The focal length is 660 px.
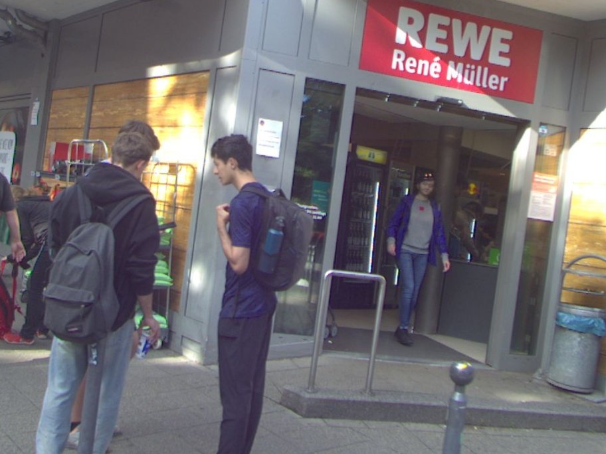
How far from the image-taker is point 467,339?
7.77 metres

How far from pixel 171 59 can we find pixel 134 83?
2.52 ft

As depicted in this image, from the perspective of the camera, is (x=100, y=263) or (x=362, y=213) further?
(x=362, y=213)

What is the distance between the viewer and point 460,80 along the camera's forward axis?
20.2 feet

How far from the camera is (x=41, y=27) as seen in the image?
27.5 ft

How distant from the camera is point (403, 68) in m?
5.92

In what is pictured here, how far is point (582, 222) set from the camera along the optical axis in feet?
21.2

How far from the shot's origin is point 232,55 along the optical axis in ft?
18.2

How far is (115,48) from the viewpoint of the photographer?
23.4 feet

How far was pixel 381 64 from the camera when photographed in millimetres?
5869

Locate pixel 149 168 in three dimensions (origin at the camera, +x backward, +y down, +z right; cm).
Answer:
(-321, -28, -77)

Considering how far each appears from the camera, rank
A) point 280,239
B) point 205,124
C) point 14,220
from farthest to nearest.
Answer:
1. point 205,124
2. point 14,220
3. point 280,239

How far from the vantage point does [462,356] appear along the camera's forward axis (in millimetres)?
6907

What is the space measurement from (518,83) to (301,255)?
3.94 metres

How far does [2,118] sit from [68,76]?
246 centimetres

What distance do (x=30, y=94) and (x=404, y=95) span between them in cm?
571

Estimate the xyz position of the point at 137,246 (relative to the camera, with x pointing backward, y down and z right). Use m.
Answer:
(-2.86, 0.08, -0.74)

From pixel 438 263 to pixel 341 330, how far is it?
1.26m

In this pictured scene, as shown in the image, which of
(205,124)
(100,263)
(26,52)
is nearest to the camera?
(100,263)

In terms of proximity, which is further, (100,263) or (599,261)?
(599,261)

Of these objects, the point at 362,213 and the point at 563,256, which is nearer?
the point at 563,256

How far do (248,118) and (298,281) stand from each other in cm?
251

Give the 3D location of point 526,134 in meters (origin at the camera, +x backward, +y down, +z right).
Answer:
(-6.47, -0.85, 2.09)
